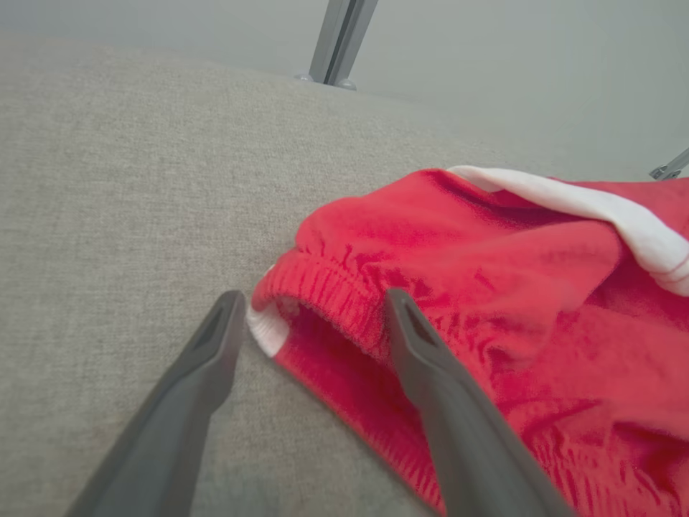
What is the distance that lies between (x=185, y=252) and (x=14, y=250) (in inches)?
2.13

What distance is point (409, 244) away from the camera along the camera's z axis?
0.459ft

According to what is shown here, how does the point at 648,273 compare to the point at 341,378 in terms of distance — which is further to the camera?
the point at 648,273

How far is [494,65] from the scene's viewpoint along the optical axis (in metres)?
0.622

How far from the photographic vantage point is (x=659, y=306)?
17.8 centimetres

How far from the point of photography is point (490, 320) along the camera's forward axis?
11.4cm

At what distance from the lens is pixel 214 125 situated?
0.185 m

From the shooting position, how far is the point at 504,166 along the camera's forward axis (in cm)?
27.5

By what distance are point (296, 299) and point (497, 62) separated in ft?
2.194

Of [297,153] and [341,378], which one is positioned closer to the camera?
[341,378]

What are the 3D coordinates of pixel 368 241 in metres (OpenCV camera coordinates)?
(0.009, -0.006, 0.130)

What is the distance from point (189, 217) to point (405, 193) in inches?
4.13

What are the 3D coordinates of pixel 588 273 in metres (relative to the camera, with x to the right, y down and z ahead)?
(0.108, 0.006, 0.160)

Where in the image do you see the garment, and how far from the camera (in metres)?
(507,286), 0.122 metres

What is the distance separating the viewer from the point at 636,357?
155 mm

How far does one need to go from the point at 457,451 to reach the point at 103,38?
0.570m

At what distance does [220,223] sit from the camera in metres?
0.144
